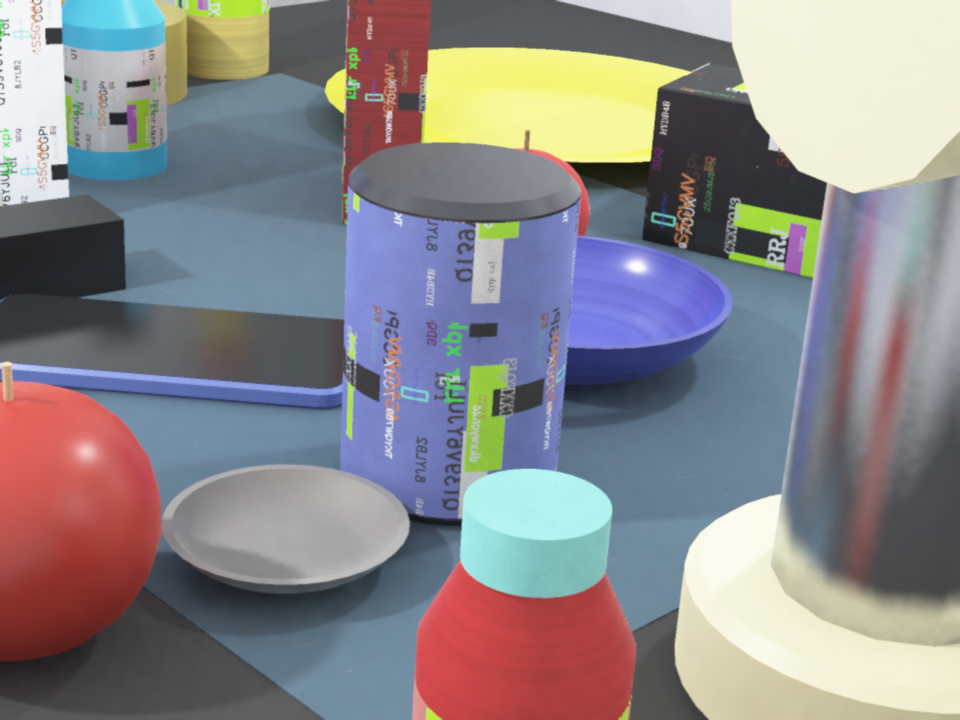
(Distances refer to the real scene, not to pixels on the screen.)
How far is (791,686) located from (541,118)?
2.074 feet

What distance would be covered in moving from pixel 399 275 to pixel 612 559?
113 mm

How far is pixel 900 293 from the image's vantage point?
0.390m

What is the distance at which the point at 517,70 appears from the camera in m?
1.085

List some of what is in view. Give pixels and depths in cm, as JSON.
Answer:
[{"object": "bowl", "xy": [285, 527], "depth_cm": 51.9}, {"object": "can", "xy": [455, 319], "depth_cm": 50.1}]

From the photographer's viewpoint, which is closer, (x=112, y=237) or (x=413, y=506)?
(x=413, y=506)

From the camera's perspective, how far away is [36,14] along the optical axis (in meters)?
0.740

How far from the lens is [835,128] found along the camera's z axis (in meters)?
0.376

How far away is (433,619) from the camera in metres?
0.338

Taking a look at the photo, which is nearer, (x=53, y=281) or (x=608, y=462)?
(x=608, y=462)

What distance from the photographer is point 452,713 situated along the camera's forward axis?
0.331m

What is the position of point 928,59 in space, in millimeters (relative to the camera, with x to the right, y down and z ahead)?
(95, -64, 348)

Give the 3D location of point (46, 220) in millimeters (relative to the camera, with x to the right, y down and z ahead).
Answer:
(-182, -59, 690)

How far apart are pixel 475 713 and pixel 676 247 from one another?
1.648 feet

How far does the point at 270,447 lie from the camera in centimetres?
57.9

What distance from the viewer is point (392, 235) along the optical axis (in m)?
0.498

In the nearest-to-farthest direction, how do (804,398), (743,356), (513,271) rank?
(804,398) < (513,271) < (743,356)

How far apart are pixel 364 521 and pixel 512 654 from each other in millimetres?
202
